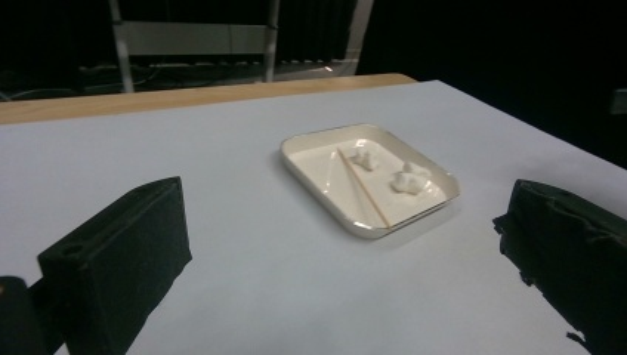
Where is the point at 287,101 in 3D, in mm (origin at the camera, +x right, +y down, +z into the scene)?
(-38, -112, 469)

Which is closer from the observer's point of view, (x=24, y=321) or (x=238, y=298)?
(x=24, y=321)

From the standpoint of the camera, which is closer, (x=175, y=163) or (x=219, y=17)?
(x=175, y=163)

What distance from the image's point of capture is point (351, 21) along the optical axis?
7.915 ft

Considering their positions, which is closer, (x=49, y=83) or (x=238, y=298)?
(x=238, y=298)

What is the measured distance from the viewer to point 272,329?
0.196m

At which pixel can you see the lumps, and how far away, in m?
(410, 179), 0.330 m

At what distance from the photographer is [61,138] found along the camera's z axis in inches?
12.18

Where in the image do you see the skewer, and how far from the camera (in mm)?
(363,188), 324 mm

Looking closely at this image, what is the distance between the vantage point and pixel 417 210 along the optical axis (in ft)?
1.017

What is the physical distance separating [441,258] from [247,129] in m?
0.253

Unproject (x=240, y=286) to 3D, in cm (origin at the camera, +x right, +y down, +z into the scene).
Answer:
(-4.9, 7.3, 21.5)

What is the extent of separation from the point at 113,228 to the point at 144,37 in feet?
5.819

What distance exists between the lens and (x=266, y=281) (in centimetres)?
22.2

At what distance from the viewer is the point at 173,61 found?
1.936 meters

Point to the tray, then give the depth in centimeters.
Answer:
[318, 159], 35.4 centimeters

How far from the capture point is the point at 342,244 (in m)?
0.261

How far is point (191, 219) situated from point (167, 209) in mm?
191

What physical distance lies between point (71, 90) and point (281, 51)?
1.285 meters

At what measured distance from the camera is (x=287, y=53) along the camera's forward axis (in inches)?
90.28
